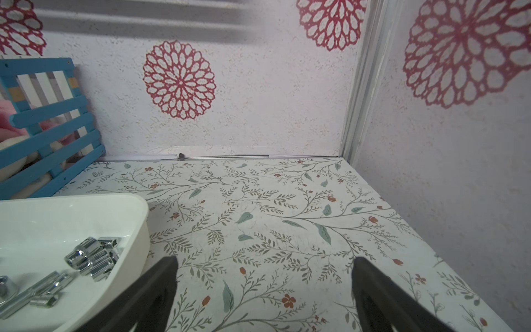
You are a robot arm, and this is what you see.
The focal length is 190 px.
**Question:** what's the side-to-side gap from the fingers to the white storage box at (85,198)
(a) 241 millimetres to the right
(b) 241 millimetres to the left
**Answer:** b

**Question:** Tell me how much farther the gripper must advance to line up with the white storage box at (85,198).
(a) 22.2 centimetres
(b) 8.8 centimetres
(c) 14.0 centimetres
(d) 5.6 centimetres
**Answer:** c

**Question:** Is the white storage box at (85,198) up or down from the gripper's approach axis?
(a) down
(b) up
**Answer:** a

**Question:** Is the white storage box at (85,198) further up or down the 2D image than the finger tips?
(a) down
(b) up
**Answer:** b

